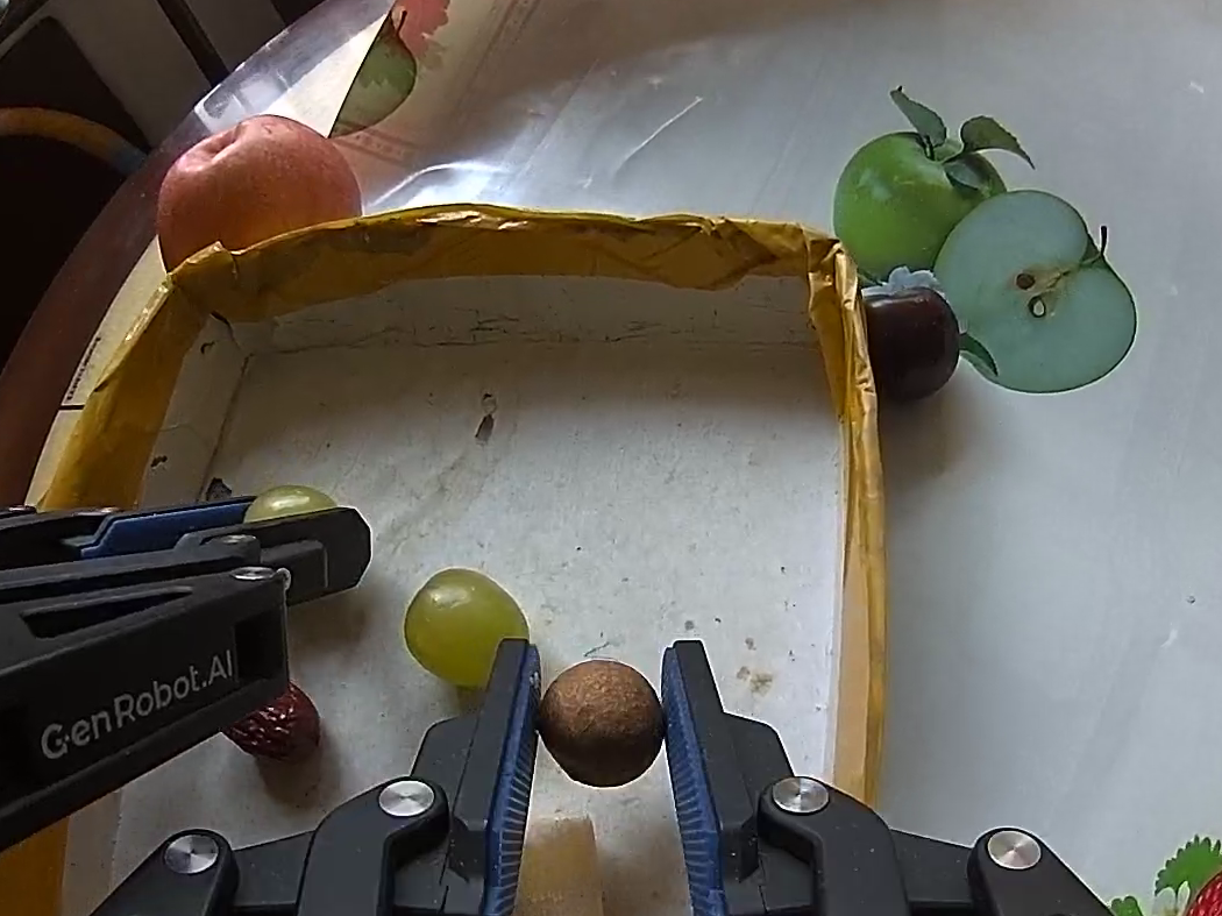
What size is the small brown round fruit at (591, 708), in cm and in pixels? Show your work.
Physical size ≈ 2.1 cm
Edge pixels: (563, 672), (642, 772)
Size in pixels = √((642 − 563)² + (772 − 672)²) = 127 px
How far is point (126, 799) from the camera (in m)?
0.16
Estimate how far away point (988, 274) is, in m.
0.16
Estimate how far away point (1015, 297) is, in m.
0.16
